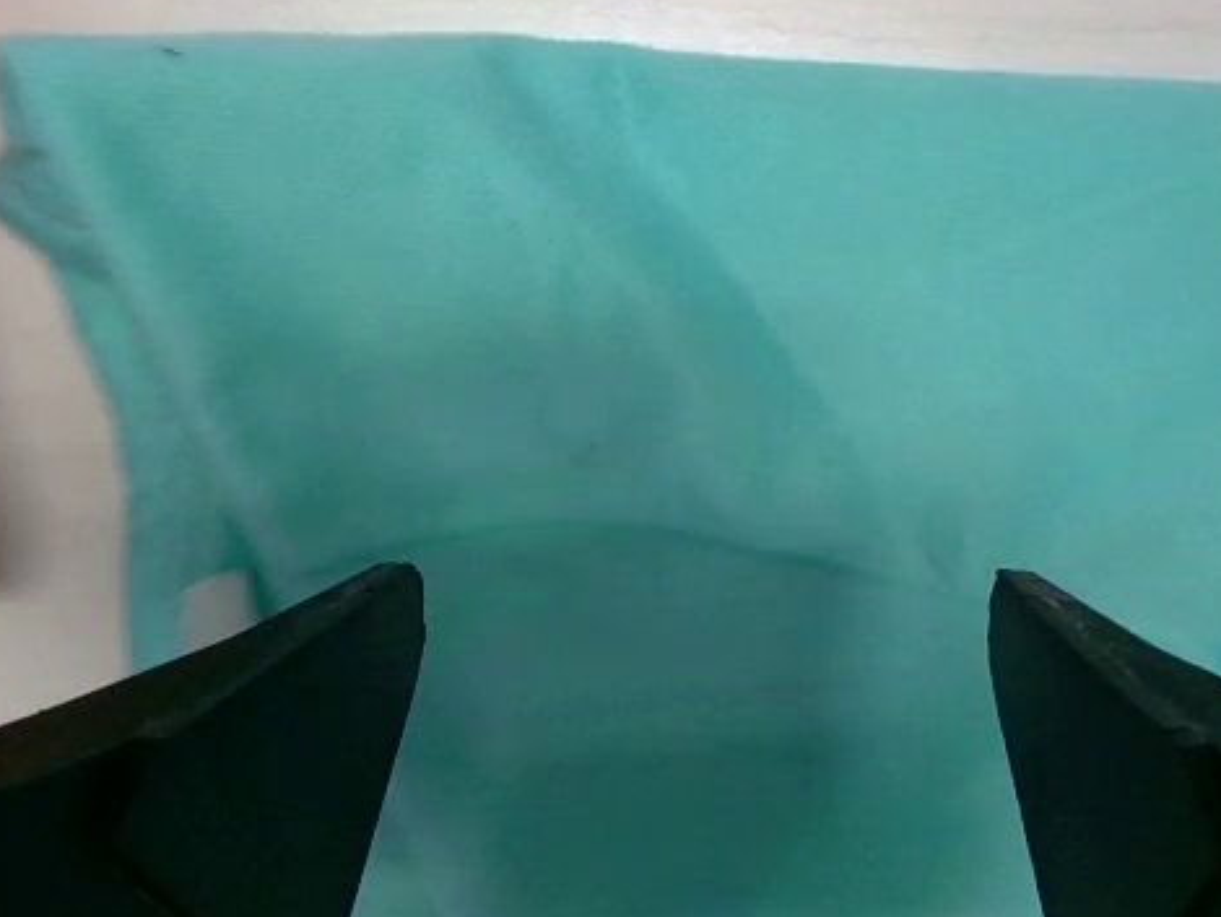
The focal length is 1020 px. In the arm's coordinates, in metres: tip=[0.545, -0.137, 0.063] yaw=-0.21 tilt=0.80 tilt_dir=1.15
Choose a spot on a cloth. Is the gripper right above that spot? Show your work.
Cloth: at (707, 362)
Where the gripper would land: (654, 534)
Offset right in the picture ≈ 0.010 m
Offset up in the picture ≈ 0.034 m
Picture right, in the arm's axes = (cos(yaw), sin(yaw)) = (cos(-0.21), sin(-0.21)) = (0.978, -0.208)
Picture up, in the arm's axes = (-sin(yaw), cos(yaw)) = (0.208, 0.978)
Move = offset right × picture right + offset up × picture up = 0.010 × (0.978, -0.208) + 0.034 × (0.208, 0.978) = (0.017, 0.031) m
New position = tip + move = (0.545, -0.137) + (0.017, 0.031) = (0.562, -0.106) m
Distance to move = √(0.017² + 0.031²) = 0.035 m
Lined up (within 0.02 m)? 0.035 ≥ 0.02, so no
